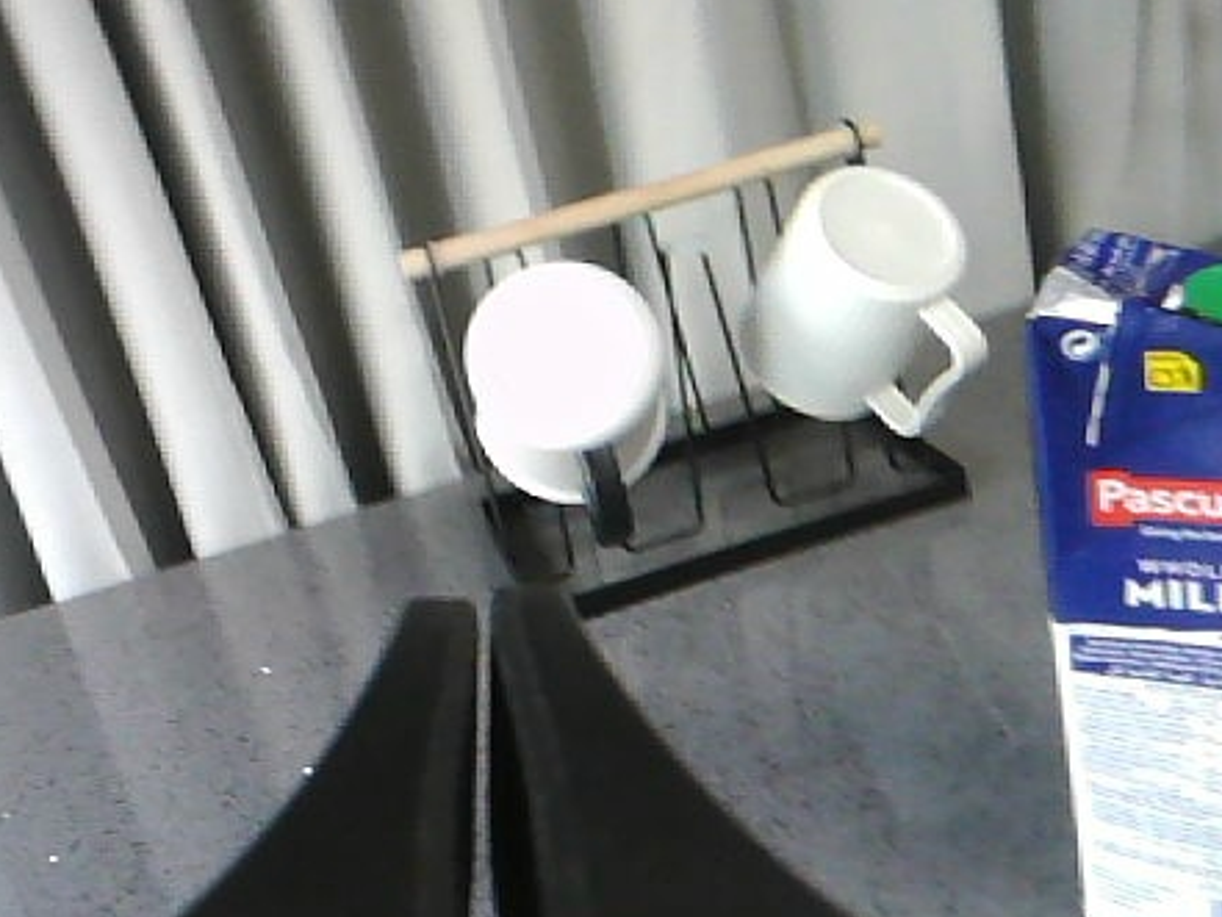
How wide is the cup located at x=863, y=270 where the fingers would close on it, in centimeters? 10.7 cm
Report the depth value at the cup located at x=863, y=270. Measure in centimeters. Close to 60.4 cm.
